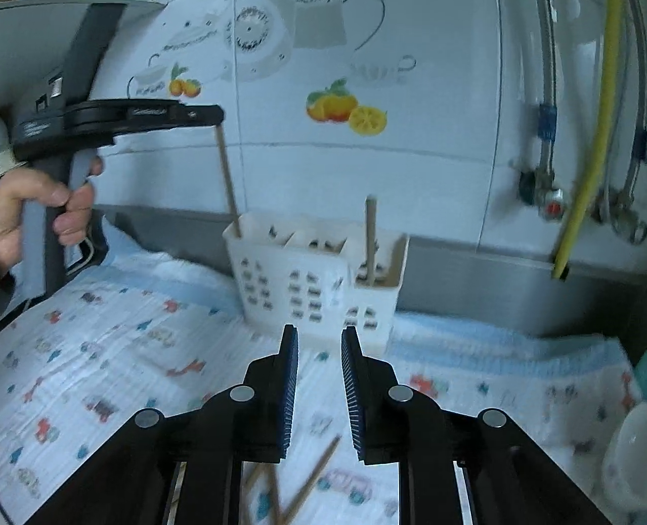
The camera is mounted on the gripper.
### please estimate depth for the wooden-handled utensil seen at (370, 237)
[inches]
12.9 inches.

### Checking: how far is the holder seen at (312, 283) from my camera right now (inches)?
12.4 inches.

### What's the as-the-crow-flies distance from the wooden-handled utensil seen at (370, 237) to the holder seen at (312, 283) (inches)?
3.1 inches.

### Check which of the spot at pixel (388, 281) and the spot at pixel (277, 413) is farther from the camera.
The spot at pixel (388, 281).

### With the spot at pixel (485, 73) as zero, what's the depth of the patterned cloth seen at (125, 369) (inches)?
2.3 inches.

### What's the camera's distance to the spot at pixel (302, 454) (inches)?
9.9 inches.

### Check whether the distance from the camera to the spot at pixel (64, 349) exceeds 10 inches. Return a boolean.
True

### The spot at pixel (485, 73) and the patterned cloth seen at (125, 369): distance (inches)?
22.0 inches.

